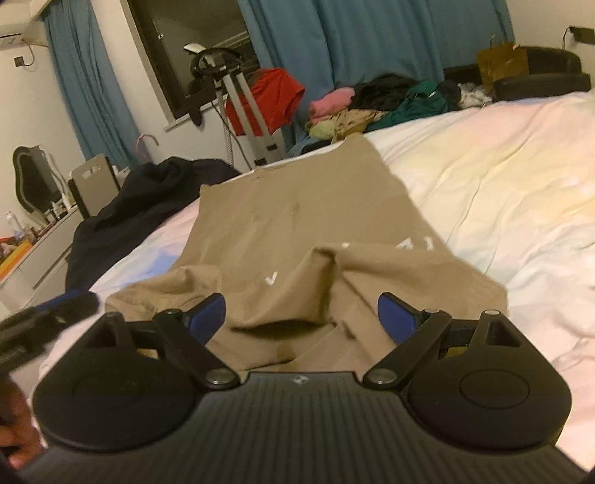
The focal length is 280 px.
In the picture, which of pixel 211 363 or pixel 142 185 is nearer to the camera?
pixel 211 363

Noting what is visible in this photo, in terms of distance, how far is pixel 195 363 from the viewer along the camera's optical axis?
0.062 meters

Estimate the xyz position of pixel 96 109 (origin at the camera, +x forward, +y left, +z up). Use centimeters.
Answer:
(139.2, 145.2, 86.3)

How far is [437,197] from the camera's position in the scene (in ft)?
1.047

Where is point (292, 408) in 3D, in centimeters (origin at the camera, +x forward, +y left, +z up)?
(4.8, 0.2, -3.6)

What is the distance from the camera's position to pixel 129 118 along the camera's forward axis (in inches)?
58.55

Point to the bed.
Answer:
(502, 194)

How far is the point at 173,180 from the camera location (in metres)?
0.472

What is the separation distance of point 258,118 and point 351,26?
0.637 metres

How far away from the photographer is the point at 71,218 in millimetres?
1063

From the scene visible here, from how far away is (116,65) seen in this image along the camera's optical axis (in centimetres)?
128.7

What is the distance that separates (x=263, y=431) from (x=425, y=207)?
322 millimetres

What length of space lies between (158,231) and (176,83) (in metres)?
1.460

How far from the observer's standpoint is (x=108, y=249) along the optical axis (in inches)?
16.50

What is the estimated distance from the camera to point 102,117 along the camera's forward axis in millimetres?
1448

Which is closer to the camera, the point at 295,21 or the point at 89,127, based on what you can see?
the point at 295,21

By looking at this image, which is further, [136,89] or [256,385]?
[136,89]

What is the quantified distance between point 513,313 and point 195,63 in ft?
3.268
